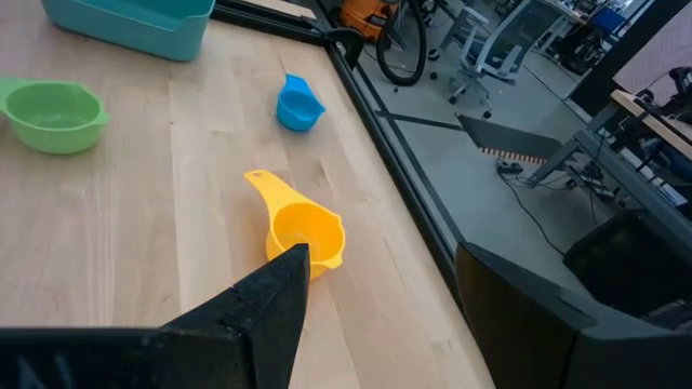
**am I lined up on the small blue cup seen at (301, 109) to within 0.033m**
no

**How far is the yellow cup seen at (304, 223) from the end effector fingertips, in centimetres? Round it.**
approx. 25cm

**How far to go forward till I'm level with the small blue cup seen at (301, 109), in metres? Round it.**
approx. 0.43m

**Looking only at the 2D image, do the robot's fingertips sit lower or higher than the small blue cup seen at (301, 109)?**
lower

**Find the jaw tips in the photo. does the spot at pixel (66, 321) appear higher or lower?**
lower

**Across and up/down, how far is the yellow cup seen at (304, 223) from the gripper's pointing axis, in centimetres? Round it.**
left by 5cm, down by 10cm

